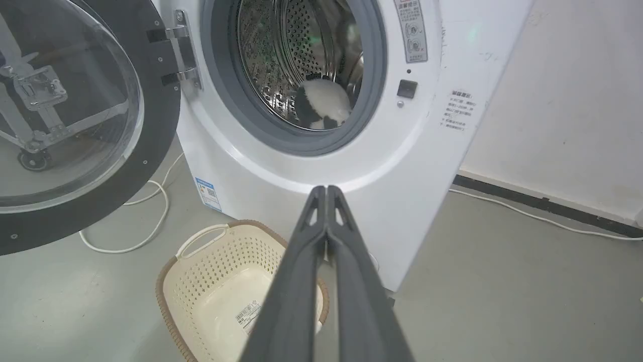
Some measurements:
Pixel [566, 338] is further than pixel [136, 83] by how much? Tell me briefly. Approximately 114 millimetres.
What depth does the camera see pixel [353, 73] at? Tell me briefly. Somewhere near 697 millimetres.
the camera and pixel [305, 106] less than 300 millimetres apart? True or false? false
